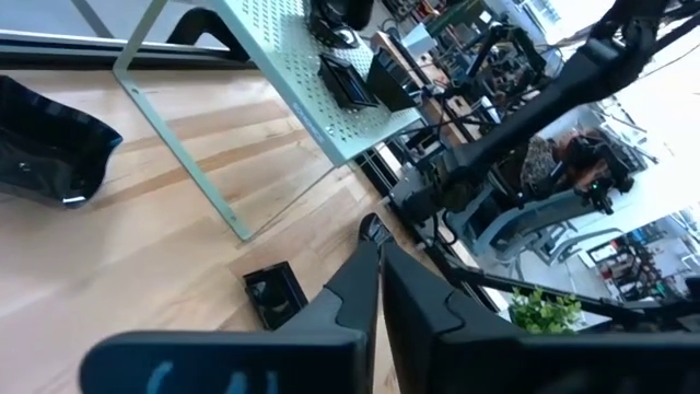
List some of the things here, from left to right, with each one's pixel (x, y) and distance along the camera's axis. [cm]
- black shoe-shaped object: [53, 153]; 27.9 cm
- black plastic tray: [275, 292]; 35.3 cm
- green perforated metal shelf: [275, 34]; 33.4 cm
- black plastic tray: [347, 87]; 34.9 cm
- black shoe-shaped object: [372, 229]; 54.0 cm
- black plastic tray: [392, 83]; 45.9 cm
- green plant: [532, 313]; 58.2 cm

